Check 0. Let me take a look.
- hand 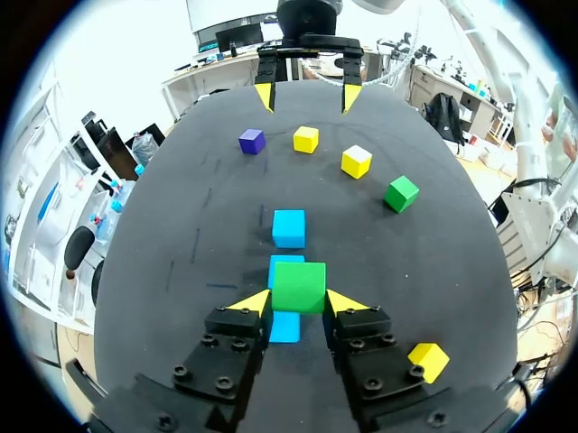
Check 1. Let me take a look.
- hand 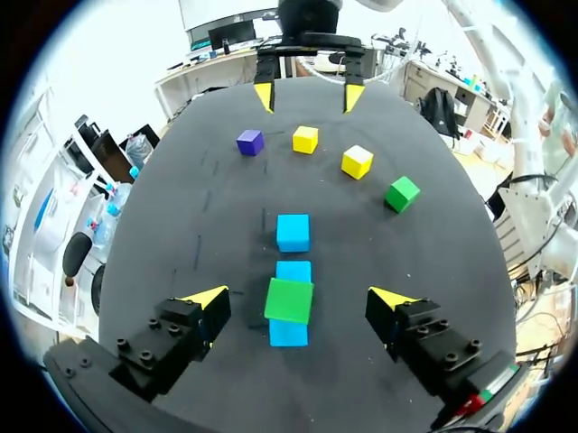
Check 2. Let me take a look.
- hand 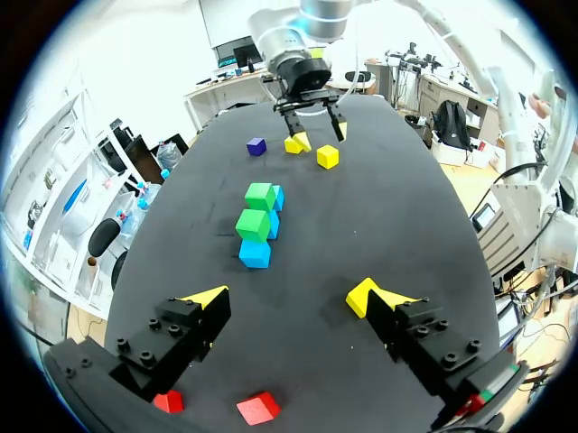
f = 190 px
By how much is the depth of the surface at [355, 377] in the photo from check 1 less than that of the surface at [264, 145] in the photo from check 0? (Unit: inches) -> 6.7
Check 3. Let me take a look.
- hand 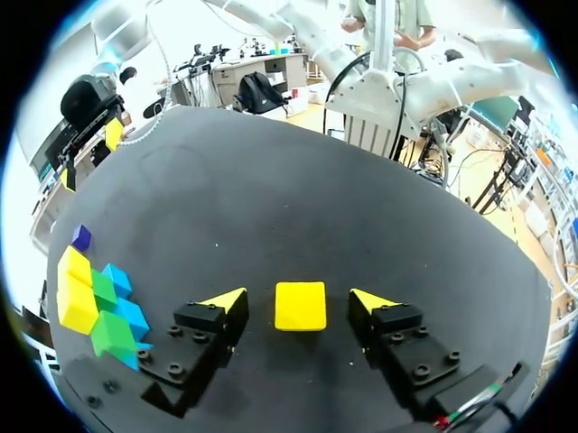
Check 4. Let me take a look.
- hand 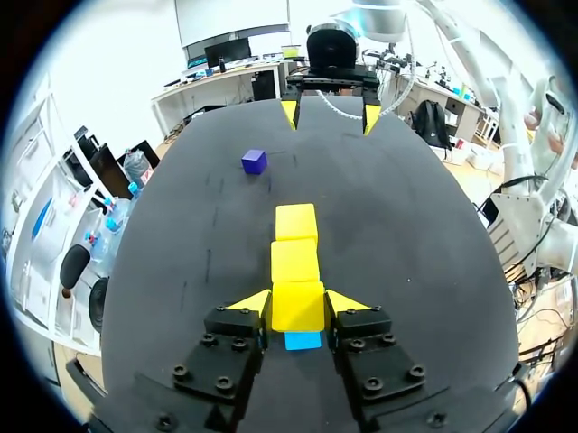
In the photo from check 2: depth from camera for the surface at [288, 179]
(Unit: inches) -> 13.5
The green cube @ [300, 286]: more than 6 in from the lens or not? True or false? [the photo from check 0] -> False.
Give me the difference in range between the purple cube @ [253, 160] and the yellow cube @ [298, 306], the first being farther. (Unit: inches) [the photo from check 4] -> 7.5
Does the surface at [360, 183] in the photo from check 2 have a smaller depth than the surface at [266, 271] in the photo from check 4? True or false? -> False.
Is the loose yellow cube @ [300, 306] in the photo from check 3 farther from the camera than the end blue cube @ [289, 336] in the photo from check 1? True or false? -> False.
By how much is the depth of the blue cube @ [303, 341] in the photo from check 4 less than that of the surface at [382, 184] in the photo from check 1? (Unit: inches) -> 4.2
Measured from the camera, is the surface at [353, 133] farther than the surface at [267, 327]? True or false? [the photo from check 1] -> True.
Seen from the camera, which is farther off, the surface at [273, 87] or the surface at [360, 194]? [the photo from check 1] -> surface at [360, 194]
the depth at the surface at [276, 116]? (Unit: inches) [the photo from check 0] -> 14.4
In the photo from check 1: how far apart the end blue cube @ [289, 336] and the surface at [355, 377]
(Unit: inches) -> 3.3
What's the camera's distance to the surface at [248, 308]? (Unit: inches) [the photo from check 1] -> 6.8
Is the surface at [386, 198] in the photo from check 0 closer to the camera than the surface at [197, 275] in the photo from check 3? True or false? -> False.
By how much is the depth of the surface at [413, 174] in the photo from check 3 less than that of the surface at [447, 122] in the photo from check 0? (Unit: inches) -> 36.1
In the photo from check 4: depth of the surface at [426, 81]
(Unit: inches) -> 49.6
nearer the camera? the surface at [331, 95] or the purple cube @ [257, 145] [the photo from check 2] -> surface at [331, 95]
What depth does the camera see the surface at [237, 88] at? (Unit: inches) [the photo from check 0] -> 20.6
